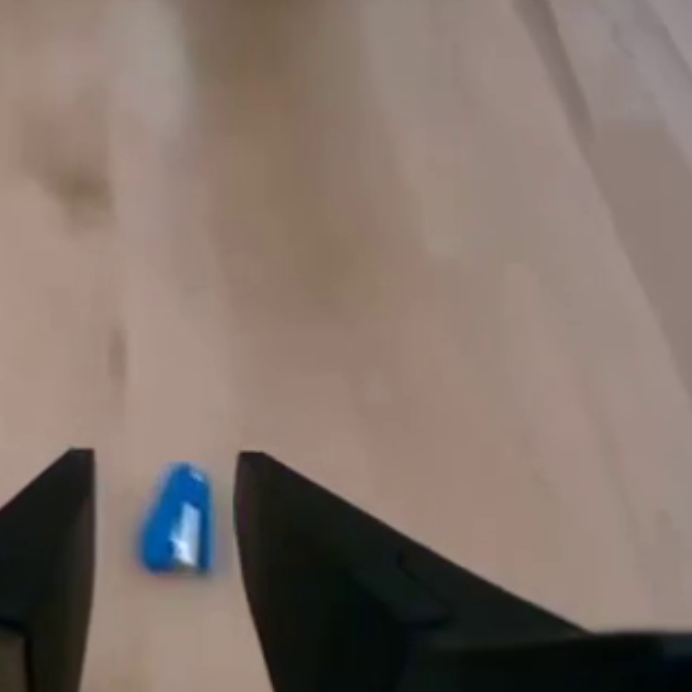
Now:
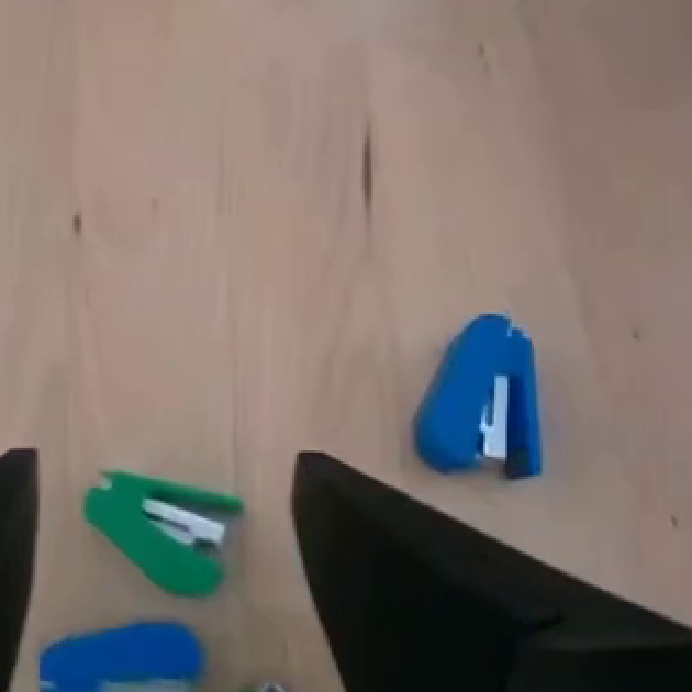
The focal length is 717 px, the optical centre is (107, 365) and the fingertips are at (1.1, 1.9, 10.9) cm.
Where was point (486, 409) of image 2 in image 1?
[176, 529]
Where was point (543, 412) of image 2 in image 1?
[217, 533]
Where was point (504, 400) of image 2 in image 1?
[195, 524]
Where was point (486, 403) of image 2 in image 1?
[177, 524]
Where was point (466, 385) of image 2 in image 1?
[169, 512]
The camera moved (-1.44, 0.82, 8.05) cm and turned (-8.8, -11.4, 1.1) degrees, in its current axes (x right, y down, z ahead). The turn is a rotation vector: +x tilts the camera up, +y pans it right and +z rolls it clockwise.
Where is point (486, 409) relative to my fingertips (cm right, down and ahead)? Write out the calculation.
In image 1: (176, 529)
Lens distortion: small
With the camera's turn undone = (176, 529) rotated by (8.8, 11.4, -1.1) degrees = (324, 417)
Parallax in x = 324 - 486 = -162 px
Pixels from centre = 324 - 107 = 217 px
Depth = (focal length * move right - pixels from centre * move ahead) / parallax = (717 * (-1.44) - 217 * 8.05) / (-162) = (-1032.48 - 1746.85) / (-162) = -2779.33 / (-162) = 17.2 cm
Right of the camera = (x - centre x) * depth / focal length = (486 - 107) * 17.2 / 717 = 9.1 cm
Down from the camera = (y - centre y) * depth / focal length = (409 - 365) * 17.2 / 717 = 1.1 cm
From the fingertips = (right, down, depth) - fingertips = (9.1, 1.1, 17.2) - (1.1, 1.9, 10.9) = (8.0, -0.8, 6.3) cm
Would closing now pinch that exact spot? no
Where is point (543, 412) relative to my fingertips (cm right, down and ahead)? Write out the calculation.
In image 1: (217, 533)
Lens distortion: small
With the camera's turn undone = (217, 533) rotated by (8.8, 11.4, -1.1) degrees = (368, 422)
Parallax in x = 368 - 543 = -175 px
Pixels from centre = 368 - 107 = 261 px
Depth = (focal length * move right - pixels from centre * move ahead) / parallax = (717 * (-1.44) - 261 * 8.05) / (-175) = (-1032.48 - 2101.05) / (-175) = -3133.53 / (-175) = 17.9 cm
Right of the camera = (x - centre x) * depth / focal length = (543 - 107) * 17.9 / 717 = 10.9 cm
Down from the camera = (y - centre y) * depth / focal length = (412 - 365) * 17.9 / 717 = 1.2 cm
From the fingertips = (right, down, depth) - fingertips = (10.9, 1.2, 17.9) - (1.1, 1.9, 10.9) = (9.8, -0.7, 7.0) cm
Would closing now pinch that exact spot? no
